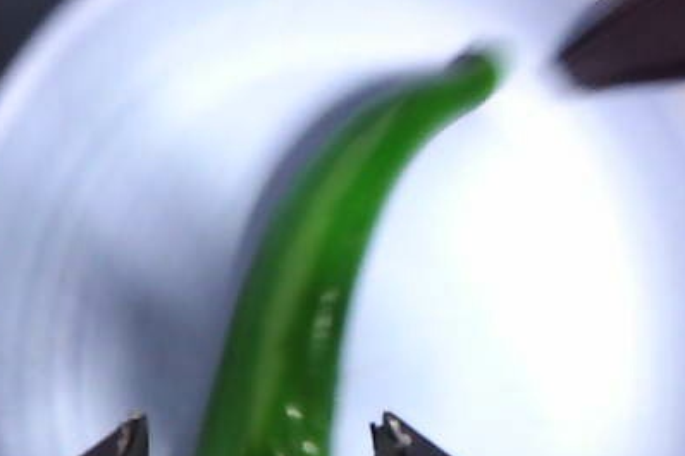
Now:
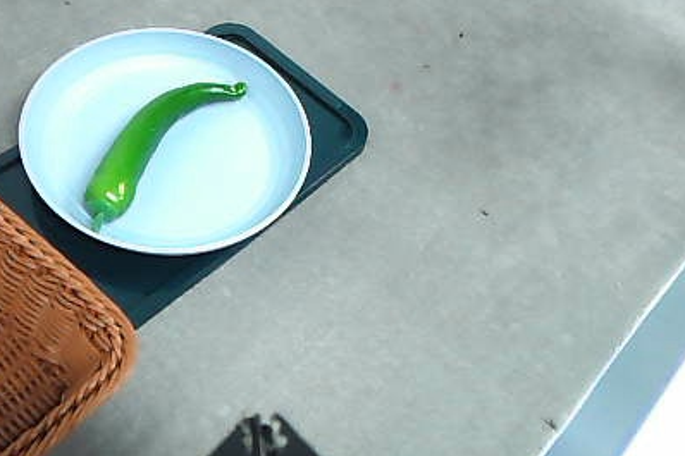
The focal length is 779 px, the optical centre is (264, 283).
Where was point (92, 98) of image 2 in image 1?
out of view
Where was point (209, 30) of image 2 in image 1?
out of view
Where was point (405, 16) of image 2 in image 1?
out of view
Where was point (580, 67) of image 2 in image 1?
out of view
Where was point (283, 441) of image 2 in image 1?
on the gripper
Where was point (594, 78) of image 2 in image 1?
out of view
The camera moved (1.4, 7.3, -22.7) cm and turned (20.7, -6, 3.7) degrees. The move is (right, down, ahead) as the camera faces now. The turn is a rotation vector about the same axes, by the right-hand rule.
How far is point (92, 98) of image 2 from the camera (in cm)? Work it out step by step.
Match in image 1: out of view, so can't triangulate
Depth: about 57.9 cm
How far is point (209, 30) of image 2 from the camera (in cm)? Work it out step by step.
Match in image 1: out of view, so can't triangulate
Depth: about 63.1 cm
